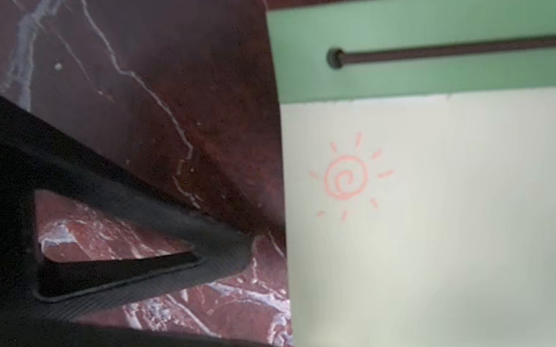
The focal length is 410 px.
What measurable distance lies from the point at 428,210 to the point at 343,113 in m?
0.031

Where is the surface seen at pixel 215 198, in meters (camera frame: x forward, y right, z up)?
(0.143, -0.020, -0.008)

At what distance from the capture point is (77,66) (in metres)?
0.153

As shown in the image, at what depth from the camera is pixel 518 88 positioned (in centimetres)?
8.4

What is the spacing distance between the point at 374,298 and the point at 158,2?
10.1cm

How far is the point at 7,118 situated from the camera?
0.116m

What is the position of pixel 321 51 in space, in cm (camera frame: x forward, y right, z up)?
(10.0, 1.1, 2.6)

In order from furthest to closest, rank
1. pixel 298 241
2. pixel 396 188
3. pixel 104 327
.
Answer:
pixel 298 241
pixel 396 188
pixel 104 327

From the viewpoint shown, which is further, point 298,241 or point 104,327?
point 298,241

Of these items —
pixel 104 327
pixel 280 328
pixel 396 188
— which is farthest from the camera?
pixel 280 328

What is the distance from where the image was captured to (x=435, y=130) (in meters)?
0.094

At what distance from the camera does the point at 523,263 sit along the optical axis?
0.304 ft

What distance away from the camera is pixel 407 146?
0.321ft

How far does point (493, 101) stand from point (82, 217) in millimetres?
151

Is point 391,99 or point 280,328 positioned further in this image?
point 280,328

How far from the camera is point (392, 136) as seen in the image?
0.324ft

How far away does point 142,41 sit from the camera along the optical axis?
0.140 meters

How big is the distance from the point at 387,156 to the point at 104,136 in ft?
0.335

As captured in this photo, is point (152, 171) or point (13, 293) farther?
point (152, 171)

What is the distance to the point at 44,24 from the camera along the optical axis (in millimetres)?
155

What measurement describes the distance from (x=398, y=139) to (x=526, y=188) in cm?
3.2

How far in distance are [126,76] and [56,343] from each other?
93 millimetres

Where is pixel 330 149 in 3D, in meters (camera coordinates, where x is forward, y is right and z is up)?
(0.106, 0.014, 0.005)
